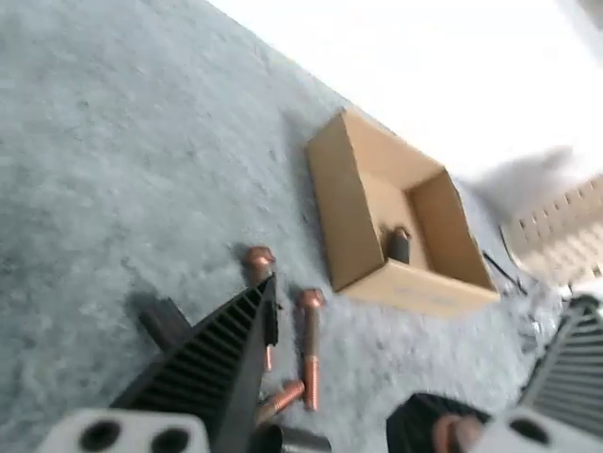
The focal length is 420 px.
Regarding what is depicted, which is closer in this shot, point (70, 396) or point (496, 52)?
point (70, 396)

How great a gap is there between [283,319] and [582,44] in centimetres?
45.1

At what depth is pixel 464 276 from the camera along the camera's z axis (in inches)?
15.49

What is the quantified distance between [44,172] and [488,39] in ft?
1.438

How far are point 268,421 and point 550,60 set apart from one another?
0.482m

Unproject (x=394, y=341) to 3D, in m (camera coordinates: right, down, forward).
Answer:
(0.071, 0.086, 0.323)

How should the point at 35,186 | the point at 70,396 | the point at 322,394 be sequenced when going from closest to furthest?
1. the point at 70,396
2. the point at 35,186
3. the point at 322,394

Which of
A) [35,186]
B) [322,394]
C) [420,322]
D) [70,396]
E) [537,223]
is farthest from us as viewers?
[537,223]

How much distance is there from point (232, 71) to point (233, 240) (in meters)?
0.175

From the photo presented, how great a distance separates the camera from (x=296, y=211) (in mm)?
326

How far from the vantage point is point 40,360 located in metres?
0.171

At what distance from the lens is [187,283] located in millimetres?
232

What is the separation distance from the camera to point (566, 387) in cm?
9.0

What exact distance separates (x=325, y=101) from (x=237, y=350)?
0.398 meters

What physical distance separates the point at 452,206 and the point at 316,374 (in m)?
0.247

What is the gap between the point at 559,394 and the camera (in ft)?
0.293

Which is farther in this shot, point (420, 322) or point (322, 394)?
point (420, 322)

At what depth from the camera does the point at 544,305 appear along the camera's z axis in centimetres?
50.9

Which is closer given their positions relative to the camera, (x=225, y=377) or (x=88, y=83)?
(x=225, y=377)

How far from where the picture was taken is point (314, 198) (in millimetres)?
350

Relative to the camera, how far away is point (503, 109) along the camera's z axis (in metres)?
0.523

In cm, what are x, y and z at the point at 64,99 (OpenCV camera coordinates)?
(-13.4, -7.2, 24.1)

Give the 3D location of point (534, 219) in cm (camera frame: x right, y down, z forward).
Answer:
(32.1, -1.1, 58.5)
